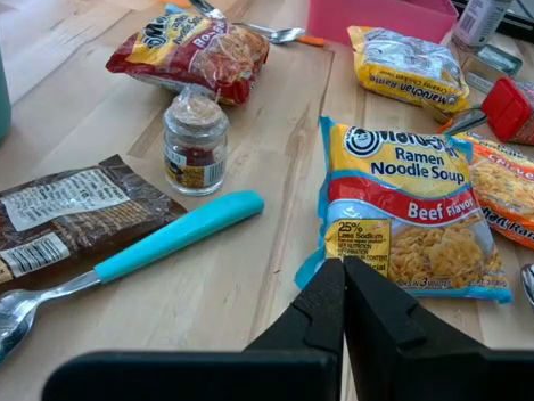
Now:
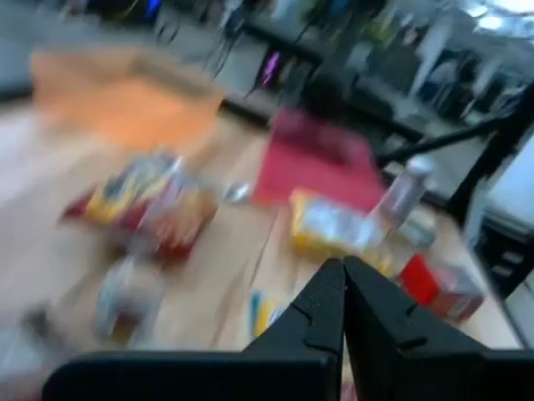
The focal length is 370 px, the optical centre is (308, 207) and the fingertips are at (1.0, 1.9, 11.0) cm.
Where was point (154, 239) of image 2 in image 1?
[207, 84]
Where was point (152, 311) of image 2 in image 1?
[220, 151]
